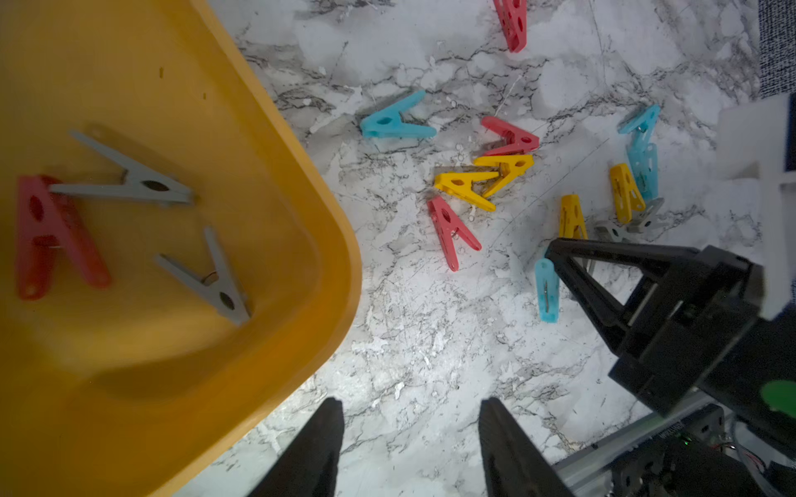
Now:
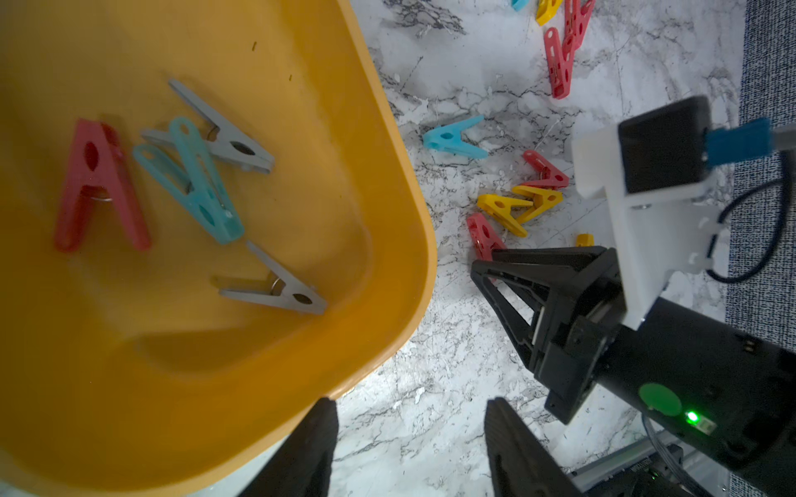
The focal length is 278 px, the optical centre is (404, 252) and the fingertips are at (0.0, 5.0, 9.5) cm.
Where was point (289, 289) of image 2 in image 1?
[216, 304]
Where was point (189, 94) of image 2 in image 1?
[93, 143]
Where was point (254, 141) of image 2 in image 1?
[167, 176]
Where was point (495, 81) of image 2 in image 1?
[437, 49]
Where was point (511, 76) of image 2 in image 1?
[456, 39]
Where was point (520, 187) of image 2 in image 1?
[482, 158]
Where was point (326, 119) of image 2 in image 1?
[246, 132]
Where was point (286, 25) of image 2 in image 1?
[184, 43]
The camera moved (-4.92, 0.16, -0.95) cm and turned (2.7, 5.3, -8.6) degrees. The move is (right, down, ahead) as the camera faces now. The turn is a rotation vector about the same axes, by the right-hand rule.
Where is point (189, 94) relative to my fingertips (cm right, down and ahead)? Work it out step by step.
In image 1: (93, 143)
Lens distortion: small
Corrected for the turn = (93, 143) rotated by (-2.7, -5.3, 8.6) degrees = (59, 95)
Parallax in x = 59 - 189 = -130 px
Pixels from centre = 59 - 404 = -345 px
Depth = (focal length * move right - pixels from centre * move ahead) / parallax = (278 * (-4.92) - (-345) * (-0.95)) / (-130) = (-1367.76 - 327.75) / (-130) = -1695.51 / (-130) = 13.0 cm
Right of the camera: about -10.1 cm
Down from the camera: about -6.9 cm
Offset = (right, down, depth) - fingertips = (-10.1, -6.9, 13.0) - (0.0, 5.0, 9.5) = (-10.1, -11.9, 3.5) cm
Between the fingers? no
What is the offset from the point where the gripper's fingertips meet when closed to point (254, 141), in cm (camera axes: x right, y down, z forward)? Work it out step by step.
In image 1: (167, 176)
Lens distortion: small
Corrected for the turn = (167, 176) rotated by (-2.7, -5.3, 8.6) degrees = (138, 145)
Parallax in x = 138 - 254 = -116 px
Pixels from centre = 138 - 404 = -266 px
Depth = (focal length * move right - pixels from centre * move ahead) / parallax = (278 * (-4.92) - (-266) * (-0.95)) / (-116) = (-1367.76 - 252.7) / (-116) = -1620.46 / (-116) = 14.0 cm
Right of the camera: about -7.6 cm
Down from the camera: about -5.3 cm
Offset = (right, down, depth) - fingertips = (-7.6, -5.3, 14.0) - (0.0, 5.0, 9.5) = (-7.6, -10.3, 4.5) cm
Between the fingers? no
